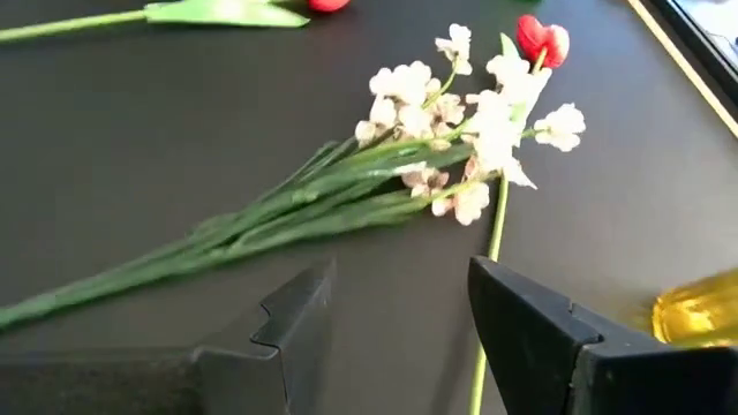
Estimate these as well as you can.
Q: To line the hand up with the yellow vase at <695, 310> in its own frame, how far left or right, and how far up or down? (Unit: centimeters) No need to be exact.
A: Move 16 cm right and 6 cm down.
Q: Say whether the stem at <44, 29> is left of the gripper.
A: Yes
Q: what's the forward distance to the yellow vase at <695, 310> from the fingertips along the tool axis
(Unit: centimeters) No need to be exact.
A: Approximately 7 cm.
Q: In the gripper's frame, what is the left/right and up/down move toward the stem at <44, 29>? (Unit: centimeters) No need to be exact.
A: Move 20 cm left and 8 cm up.
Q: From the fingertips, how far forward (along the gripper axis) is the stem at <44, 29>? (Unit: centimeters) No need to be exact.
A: 14 cm along the approach axis.
